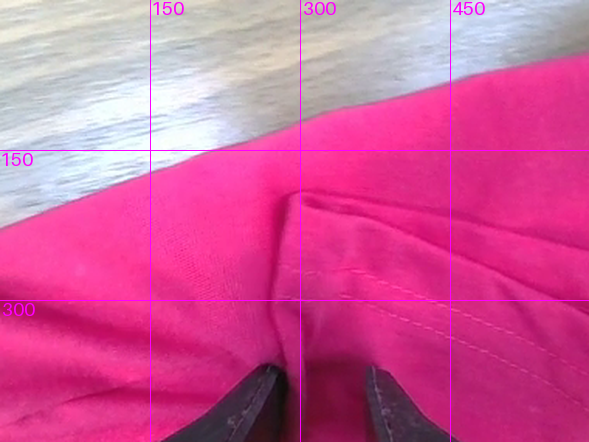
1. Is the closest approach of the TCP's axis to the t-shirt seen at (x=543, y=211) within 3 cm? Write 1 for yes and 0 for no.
0
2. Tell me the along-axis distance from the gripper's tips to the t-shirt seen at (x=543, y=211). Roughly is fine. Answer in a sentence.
Moving straight along its axis, the tool tip reaches the level of the t-shirt seen at (x=543, y=211) after 3 cm.
